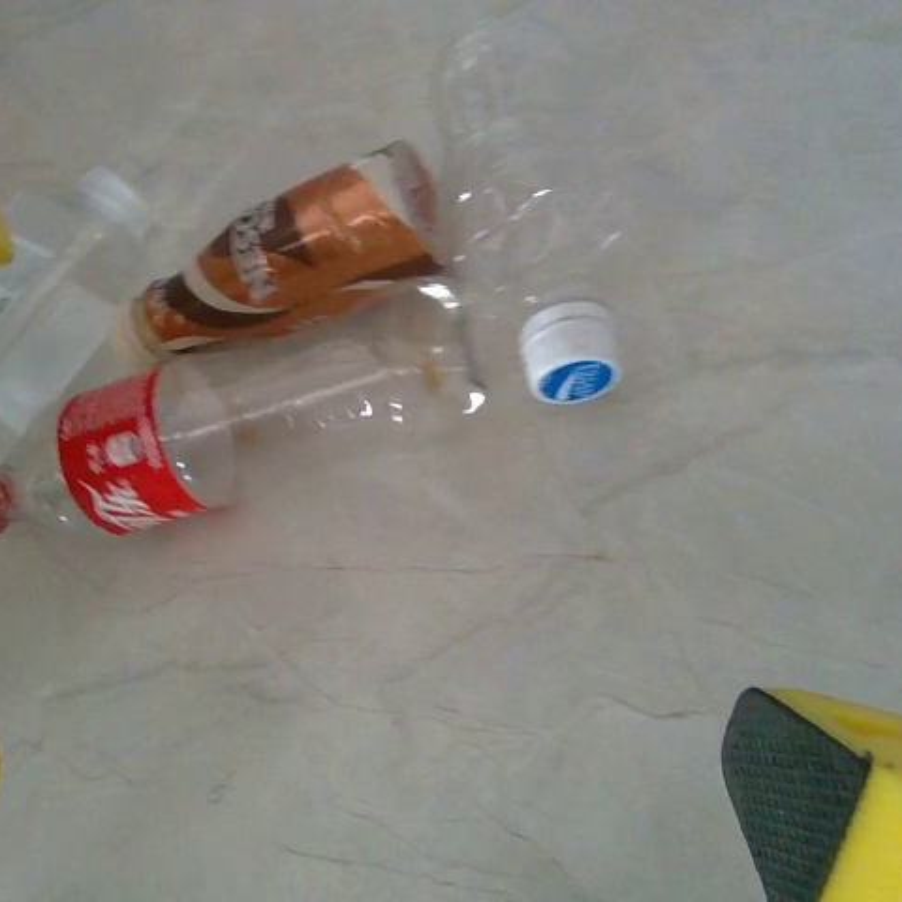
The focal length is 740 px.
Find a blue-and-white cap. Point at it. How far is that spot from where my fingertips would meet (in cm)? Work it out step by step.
Where the fingertips would meet: at (360, 731), depth ~ 9.3 cm
Blue-and-white cap: at (568, 339), depth ~ 24.0 cm
Ahead = object depth - fingertip depth = 24.0 - 9.3 = 14.7 cm
Right of the fingertips ~ 7.0 cm
Down from the fingertips ~ -7.2 cm
Total distance = sqrt(ahead**2 + right**2 + down**2) = sqrt(14.7**2 + 7.0**2 + (-7.2)**2) = 17.8 cm
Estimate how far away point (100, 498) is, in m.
0.284
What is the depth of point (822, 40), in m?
0.305
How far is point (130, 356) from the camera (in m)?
0.361
